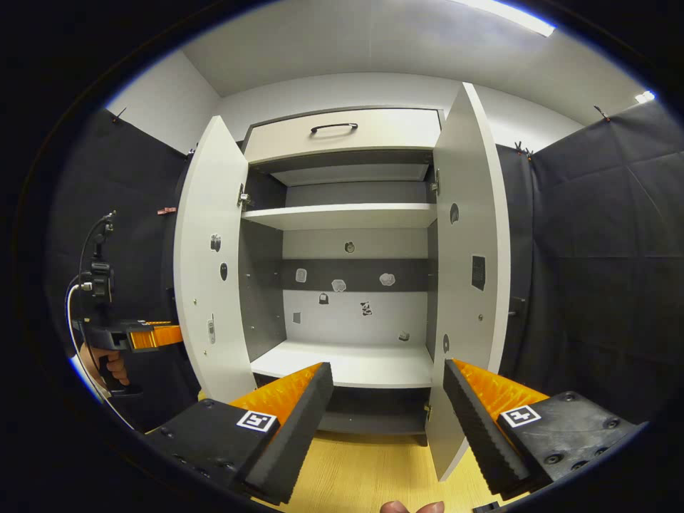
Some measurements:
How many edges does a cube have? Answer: A cube has 12 edges.
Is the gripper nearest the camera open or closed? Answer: The gripper is open.
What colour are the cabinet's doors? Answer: White
Point (206, 236) is it farther from camera than the white shoe cabinet at (347, 214)? (Y/N) Answer: N.
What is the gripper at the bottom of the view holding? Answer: Nothing
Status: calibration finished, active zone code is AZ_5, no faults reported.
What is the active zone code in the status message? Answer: AZ_5
